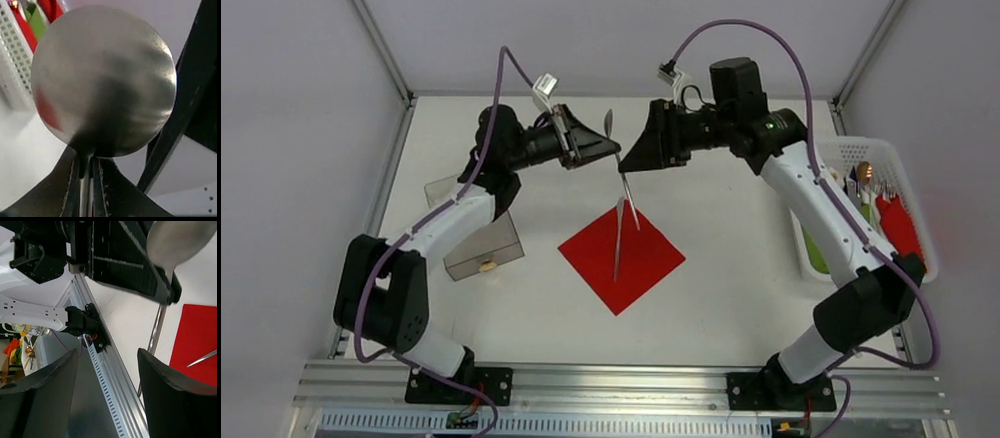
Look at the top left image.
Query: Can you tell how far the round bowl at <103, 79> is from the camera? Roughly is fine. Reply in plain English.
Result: 108 mm or so.
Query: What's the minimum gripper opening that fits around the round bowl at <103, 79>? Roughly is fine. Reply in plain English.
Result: Roughly 48 mm.
